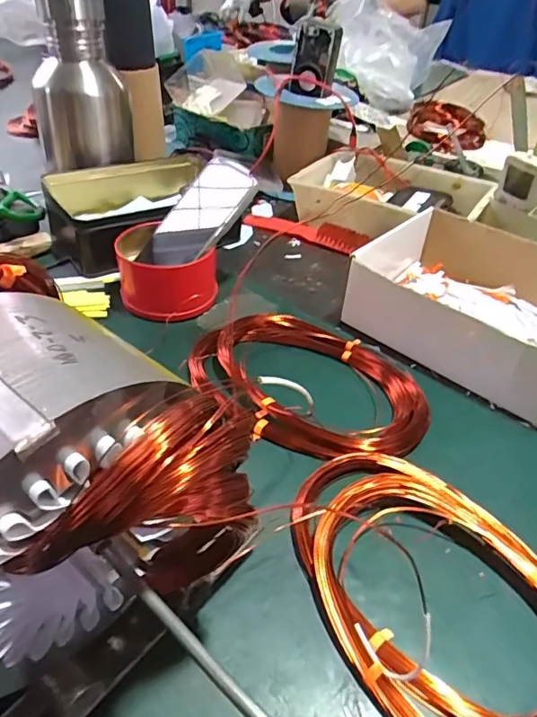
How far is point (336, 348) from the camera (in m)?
0.457
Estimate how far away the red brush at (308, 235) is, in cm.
70.7
